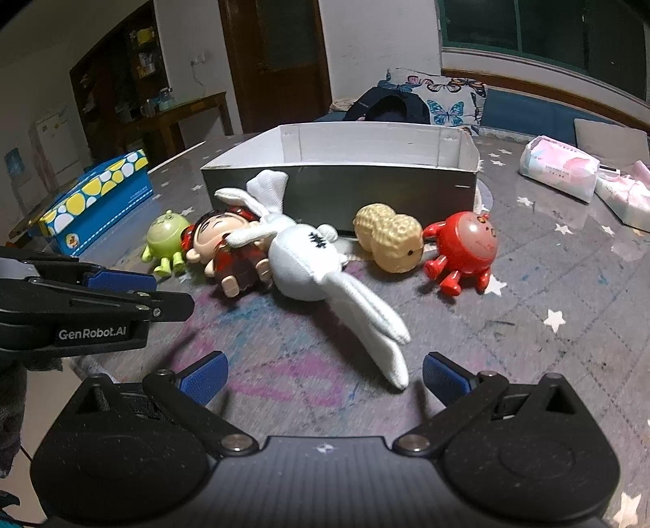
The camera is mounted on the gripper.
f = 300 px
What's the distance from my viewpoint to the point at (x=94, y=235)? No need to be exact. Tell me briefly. About 38 centimeters from the camera.
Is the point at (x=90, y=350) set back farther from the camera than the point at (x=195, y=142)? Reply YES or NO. NO
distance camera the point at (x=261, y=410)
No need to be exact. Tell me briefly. It's 16 centimeters away.
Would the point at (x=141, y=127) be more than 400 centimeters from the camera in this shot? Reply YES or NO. NO
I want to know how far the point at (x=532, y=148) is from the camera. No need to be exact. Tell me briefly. Looks like 33 centimeters.
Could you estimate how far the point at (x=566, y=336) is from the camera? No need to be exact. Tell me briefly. Approximately 16 centimeters.
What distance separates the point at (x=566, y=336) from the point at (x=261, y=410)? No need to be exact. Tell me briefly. The distance is about 21 centimeters.
